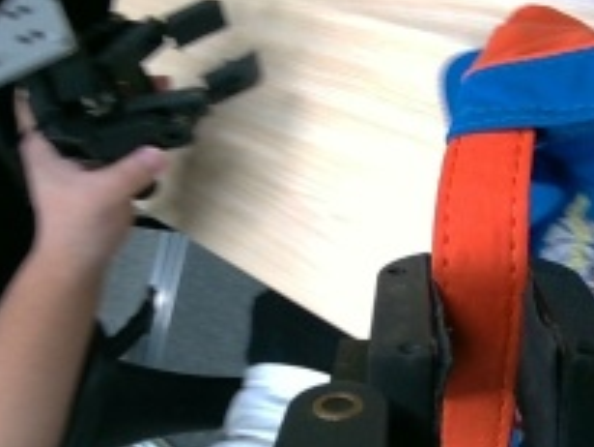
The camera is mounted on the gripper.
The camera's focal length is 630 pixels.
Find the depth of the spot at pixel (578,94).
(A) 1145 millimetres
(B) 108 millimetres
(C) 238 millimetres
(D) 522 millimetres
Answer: B
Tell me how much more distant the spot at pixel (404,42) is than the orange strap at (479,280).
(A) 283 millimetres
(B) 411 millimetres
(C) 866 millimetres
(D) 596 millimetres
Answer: A
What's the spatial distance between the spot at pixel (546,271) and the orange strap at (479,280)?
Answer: 11 millimetres
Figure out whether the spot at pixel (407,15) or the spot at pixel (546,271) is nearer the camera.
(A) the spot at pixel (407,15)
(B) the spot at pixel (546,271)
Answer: B
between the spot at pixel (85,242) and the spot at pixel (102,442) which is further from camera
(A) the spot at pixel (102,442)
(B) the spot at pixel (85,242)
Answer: A
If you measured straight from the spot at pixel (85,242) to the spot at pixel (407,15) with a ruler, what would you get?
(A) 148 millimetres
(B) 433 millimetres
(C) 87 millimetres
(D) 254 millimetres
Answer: D
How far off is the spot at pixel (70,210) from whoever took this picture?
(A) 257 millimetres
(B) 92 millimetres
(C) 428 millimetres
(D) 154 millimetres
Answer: C
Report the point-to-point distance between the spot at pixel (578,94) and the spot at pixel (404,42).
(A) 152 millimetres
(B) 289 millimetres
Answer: B
